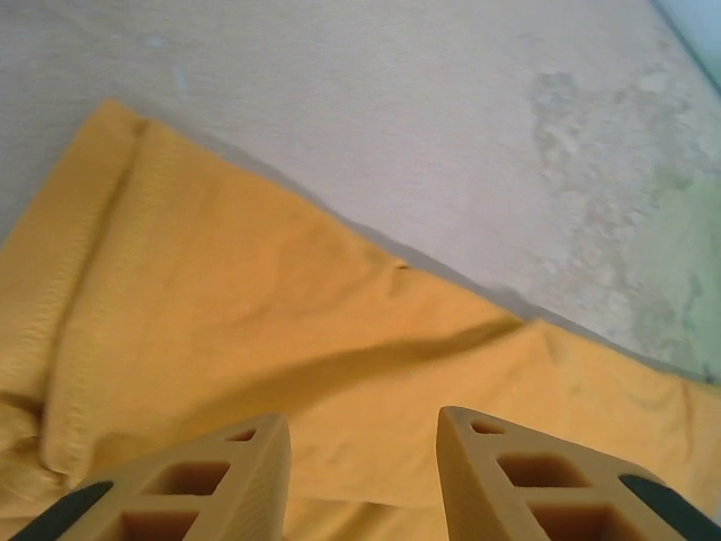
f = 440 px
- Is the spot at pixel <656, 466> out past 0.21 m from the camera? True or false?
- True
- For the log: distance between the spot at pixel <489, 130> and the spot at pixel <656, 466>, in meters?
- Close to 0.303 m.
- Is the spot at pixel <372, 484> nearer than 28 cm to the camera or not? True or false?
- True
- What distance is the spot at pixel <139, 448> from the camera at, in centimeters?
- About 15.3 cm.
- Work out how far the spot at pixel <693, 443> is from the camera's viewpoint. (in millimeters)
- Around 383 mm.
